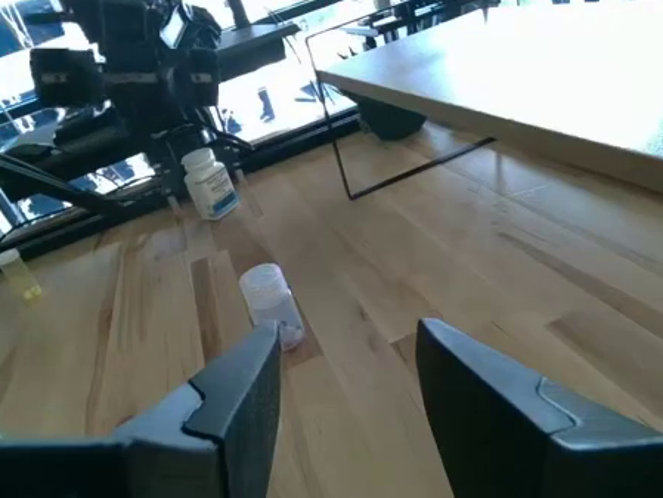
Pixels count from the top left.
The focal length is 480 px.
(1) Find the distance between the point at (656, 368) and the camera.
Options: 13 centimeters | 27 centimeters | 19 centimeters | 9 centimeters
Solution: 27 centimeters
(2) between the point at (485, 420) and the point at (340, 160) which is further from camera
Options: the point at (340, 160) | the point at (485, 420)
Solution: the point at (340, 160)
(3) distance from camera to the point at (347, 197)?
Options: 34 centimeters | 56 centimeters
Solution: 56 centimeters
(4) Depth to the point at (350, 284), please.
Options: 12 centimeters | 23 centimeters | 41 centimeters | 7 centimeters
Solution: 41 centimeters
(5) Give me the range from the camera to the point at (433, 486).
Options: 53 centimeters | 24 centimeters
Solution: 24 centimeters
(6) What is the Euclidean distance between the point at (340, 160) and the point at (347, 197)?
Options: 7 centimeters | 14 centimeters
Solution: 7 centimeters
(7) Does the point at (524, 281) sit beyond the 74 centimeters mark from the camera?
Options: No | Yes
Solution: No
